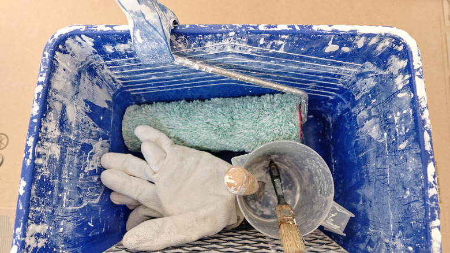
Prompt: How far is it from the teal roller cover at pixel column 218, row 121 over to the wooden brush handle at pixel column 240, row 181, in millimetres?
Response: 138 millimetres or so.

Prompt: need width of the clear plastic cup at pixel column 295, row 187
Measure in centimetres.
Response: Close to 12.7 centimetres.

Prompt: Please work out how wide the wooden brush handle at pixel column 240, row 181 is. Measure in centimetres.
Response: Something like 2.8 centimetres.

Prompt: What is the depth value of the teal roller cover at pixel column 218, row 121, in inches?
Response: It's about 18.5 inches away.

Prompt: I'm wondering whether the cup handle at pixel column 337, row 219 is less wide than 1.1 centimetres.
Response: No.

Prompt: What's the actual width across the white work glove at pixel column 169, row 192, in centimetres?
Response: Just about 13.6 centimetres.

